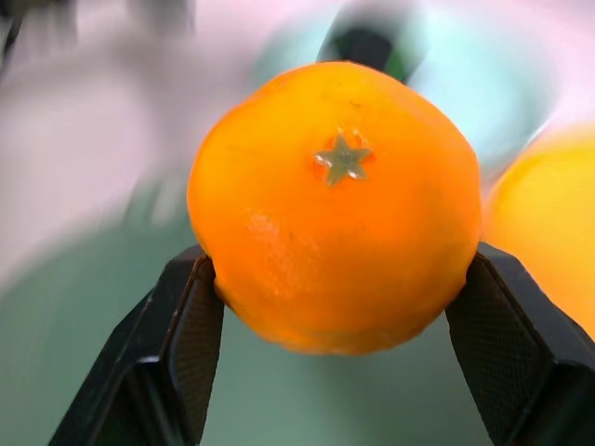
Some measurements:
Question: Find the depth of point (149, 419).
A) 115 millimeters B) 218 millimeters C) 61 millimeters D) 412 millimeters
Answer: C)

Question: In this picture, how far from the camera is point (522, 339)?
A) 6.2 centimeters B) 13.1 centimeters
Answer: A)

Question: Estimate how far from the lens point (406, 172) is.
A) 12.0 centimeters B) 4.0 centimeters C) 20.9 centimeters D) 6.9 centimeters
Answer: D)

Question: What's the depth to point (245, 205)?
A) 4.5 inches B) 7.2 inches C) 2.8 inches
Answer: C)

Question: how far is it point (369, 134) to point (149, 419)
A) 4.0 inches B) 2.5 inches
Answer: B)

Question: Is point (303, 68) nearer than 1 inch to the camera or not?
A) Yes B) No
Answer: B)

